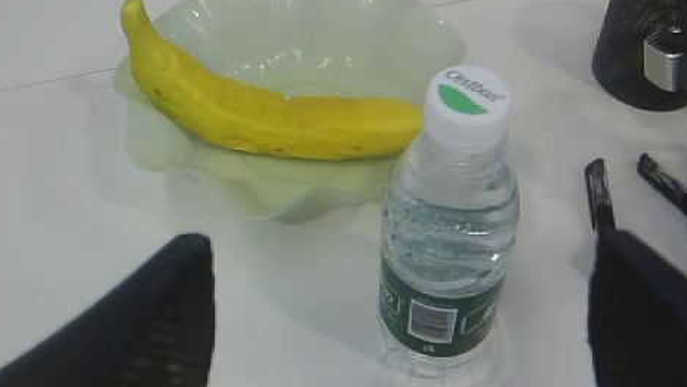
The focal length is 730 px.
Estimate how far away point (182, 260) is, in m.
0.105
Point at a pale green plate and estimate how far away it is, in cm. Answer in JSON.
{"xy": [304, 30], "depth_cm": 53.5}
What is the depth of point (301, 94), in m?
0.514
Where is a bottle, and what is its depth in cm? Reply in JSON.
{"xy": [452, 200], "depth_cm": 28.8}
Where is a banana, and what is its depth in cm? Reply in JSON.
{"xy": [234, 114], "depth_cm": 45.4}
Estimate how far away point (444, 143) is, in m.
0.267
